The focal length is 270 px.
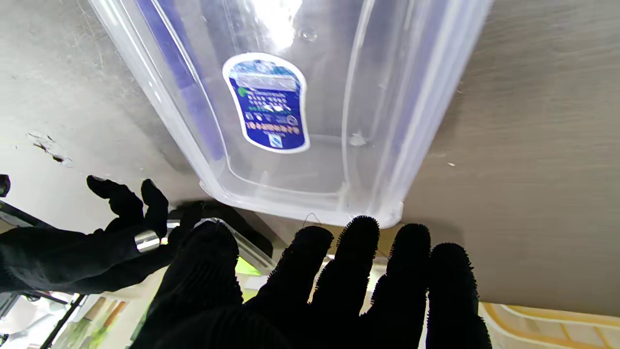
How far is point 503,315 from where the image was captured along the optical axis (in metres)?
0.419

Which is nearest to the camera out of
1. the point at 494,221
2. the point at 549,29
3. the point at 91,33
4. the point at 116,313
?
the point at 549,29

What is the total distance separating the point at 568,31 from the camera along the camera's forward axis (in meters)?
0.129

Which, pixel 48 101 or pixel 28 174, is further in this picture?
pixel 28 174

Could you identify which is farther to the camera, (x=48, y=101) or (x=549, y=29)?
(x=48, y=101)

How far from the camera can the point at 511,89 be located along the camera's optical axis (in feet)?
0.525

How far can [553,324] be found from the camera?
0.386 meters

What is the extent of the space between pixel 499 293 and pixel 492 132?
0.347 m

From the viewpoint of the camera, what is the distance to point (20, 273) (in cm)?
18.8

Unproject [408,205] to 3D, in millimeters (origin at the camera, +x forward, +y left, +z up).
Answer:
(286, -114, -22)

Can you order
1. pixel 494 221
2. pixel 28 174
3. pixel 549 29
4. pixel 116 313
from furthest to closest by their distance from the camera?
pixel 116 313 > pixel 28 174 > pixel 494 221 > pixel 549 29

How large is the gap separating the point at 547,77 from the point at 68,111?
0.432 metres

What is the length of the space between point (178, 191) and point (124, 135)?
113mm

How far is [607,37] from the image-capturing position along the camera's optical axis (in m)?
0.127

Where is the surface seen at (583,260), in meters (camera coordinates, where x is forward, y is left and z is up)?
(0.285, -0.308, -0.082)

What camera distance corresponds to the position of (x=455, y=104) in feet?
0.582

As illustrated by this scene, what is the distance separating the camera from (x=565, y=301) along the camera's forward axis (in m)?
0.374

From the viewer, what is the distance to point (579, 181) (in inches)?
7.94

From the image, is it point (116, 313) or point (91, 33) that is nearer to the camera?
point (91, 33)

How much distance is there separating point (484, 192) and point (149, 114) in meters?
0.331

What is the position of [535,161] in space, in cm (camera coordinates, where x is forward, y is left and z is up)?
(19.7, -17.5, 1.8)

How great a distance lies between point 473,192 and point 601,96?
4.36 inches

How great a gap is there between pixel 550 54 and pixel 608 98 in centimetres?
5.0
